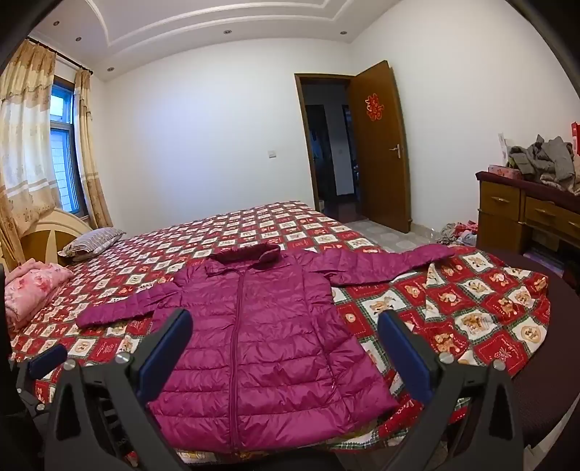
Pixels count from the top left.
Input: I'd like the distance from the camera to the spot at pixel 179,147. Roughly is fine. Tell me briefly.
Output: The spot at pixel 179,147 sits about 2.1 m away.
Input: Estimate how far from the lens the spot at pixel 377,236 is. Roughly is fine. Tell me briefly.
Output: I'd estimate 2.4 m.
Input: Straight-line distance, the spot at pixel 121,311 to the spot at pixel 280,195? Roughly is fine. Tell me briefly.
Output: approx 2.3 m
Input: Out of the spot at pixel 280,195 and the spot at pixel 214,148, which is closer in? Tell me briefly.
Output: The spot at pixel 214,148, it seems.
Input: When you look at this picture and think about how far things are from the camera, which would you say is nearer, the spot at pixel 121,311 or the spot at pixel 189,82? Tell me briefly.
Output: It looks like the spot at pixel 121,311 is nearer.
